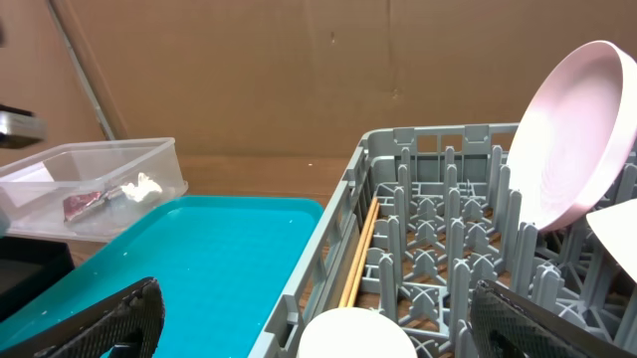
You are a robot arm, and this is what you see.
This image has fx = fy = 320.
**Question:** Relative to the gripper, is the teal tray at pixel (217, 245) on the left? Answer yes or no.
**Answer:** yes

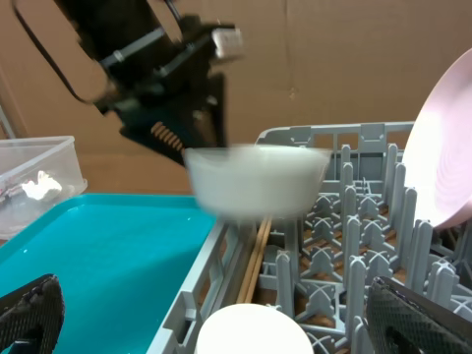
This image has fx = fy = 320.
**Question:** Relative to the gripper, is the teal tray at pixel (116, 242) on the left? Answer yes or no.
**Answer:** yes

